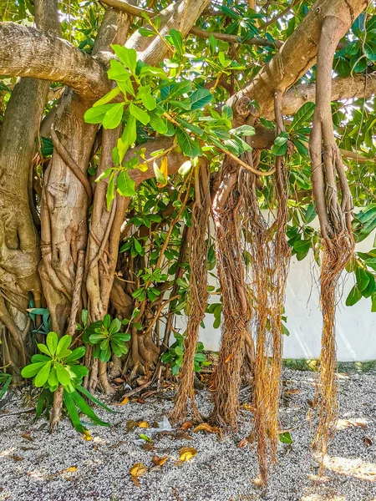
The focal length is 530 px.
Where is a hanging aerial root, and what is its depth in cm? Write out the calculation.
Pixel: (329, 224)
Endpoints: (322, 461), (329, 17)
Size in the image = √((329 - 322)² + (461 - 17)²) = 444 px
Actual size ≈ 183.5 cm
Distance from the camera = focal length × actual size / size in the image = 530 × 183.5 / 444 = 219.0 cm
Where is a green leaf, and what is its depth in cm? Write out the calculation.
Pixel: (73, 412)
Endpoints: (64, 390), (81, 432)
Size in the image = √((81 - 64)² + (432 - 390)²) = 45 px
Actual size ≈ 22.1 cm
Distance from the camera = focal length × actual size / size in the image = 530 × 22.1 / 45 = 260.3 cm
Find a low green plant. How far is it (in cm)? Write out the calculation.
Pixel: (63, 376)
Endpoints: (47, 335), (86, 431)
Size in the image = √((86 - 47)² + (431 - 335)²) = 104 px
Actual size ≈ 48.5 cm
Distance from the camera = focal length × actual size / size in the image = 530 × 48.5 / 104 = 247.2 cm
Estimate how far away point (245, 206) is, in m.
2.478
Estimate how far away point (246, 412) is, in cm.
292.1
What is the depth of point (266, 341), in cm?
239.7
